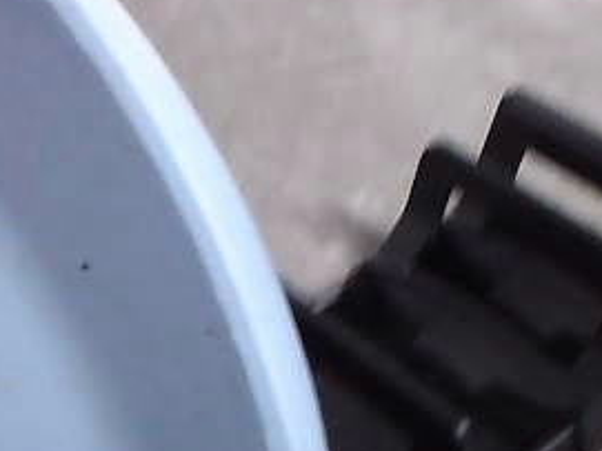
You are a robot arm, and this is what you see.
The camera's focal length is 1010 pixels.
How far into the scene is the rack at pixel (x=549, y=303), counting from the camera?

401 mm

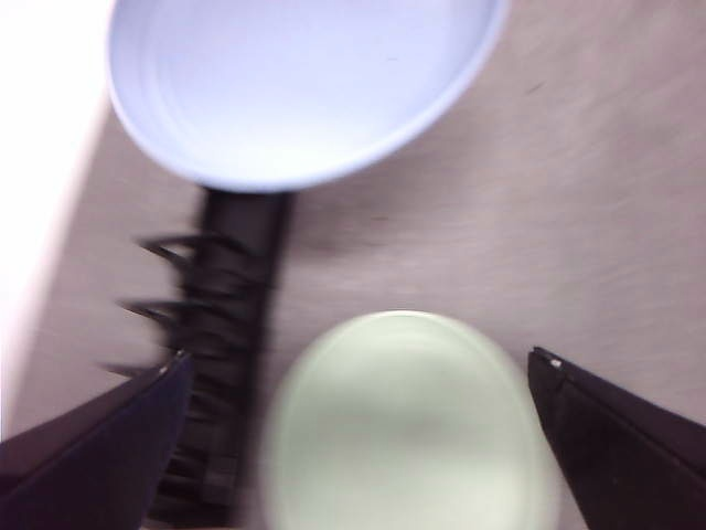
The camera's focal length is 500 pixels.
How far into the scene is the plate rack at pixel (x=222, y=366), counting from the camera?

443 mm

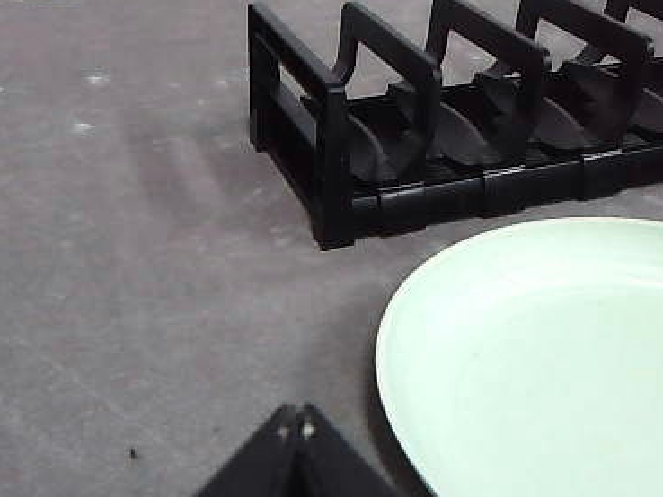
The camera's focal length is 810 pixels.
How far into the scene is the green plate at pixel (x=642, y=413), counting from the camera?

284 mm

